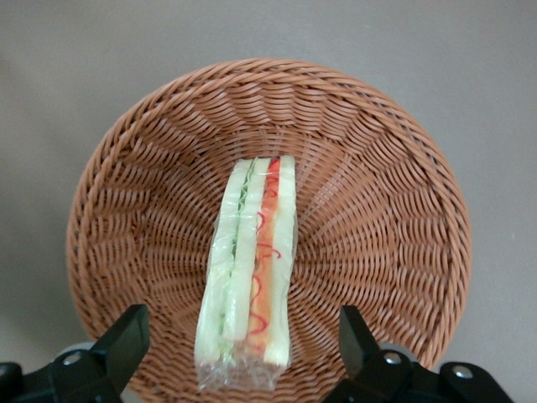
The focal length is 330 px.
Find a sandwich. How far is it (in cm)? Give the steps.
Location: (250, 270)
Edges: (207, 270), (290, 275)
Span in the image = √((290 − 207)² + (275 − 270)²) = 83 px
True span ≈ 4.9 cm
Depth = focal length × true span / span in the image = 330 × 4.9 / 83 = 19.5 cm
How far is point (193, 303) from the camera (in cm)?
28.5
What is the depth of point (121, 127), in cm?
22.0
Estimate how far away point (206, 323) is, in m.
0.169
